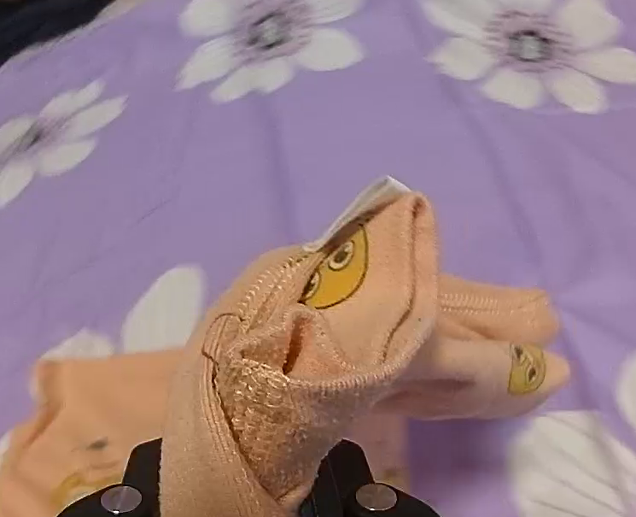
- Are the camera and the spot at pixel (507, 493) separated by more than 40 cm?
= no
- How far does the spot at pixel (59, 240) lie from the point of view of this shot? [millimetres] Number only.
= 402
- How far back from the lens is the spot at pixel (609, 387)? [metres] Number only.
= 0.230
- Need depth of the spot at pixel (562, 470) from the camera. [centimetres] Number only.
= 20.5
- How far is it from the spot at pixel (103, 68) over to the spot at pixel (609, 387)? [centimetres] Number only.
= 67.8
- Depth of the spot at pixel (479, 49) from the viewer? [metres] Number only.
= 0.492
